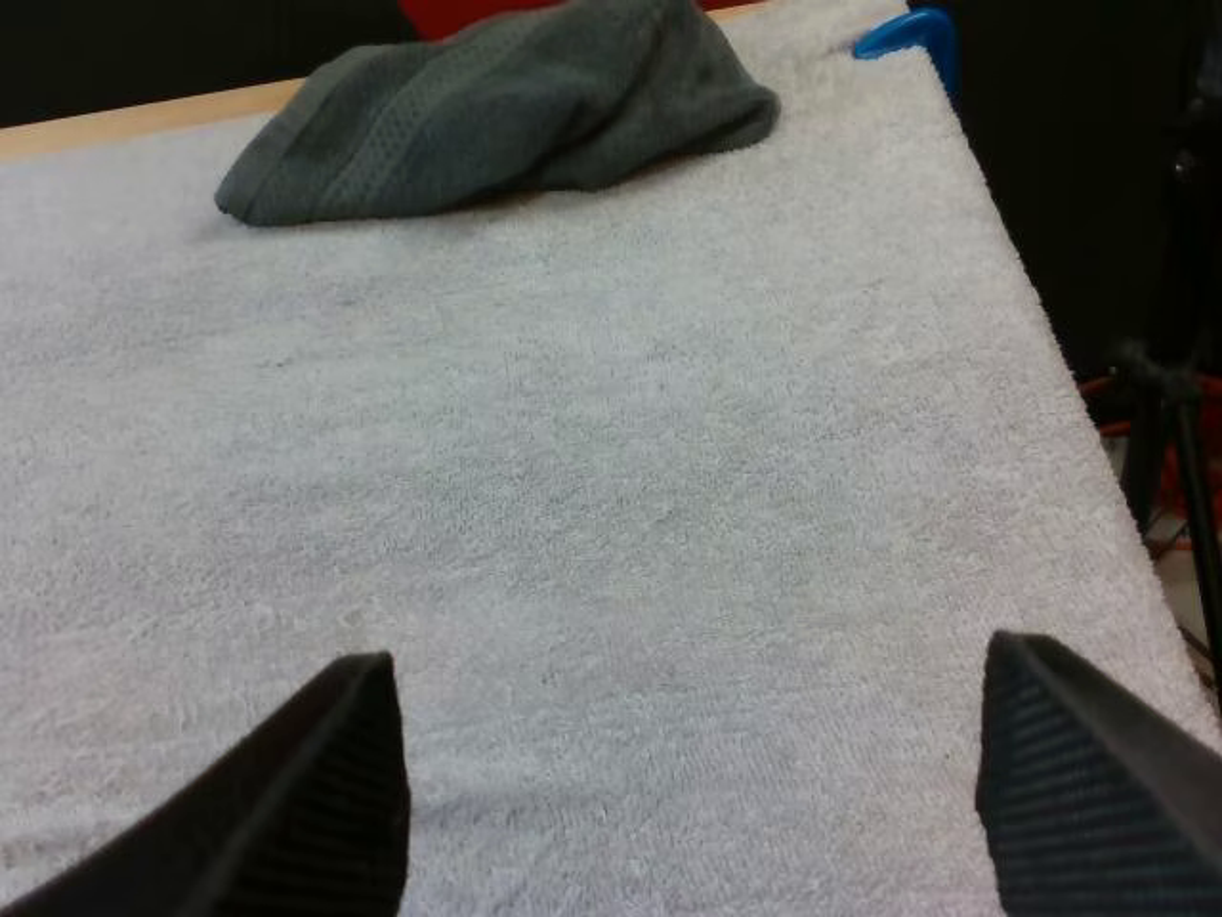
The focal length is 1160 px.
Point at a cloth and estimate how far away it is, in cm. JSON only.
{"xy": [575, 94], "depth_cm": 54.9}
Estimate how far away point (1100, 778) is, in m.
0.093
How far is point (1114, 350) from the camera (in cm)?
105.8
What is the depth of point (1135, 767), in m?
0.088
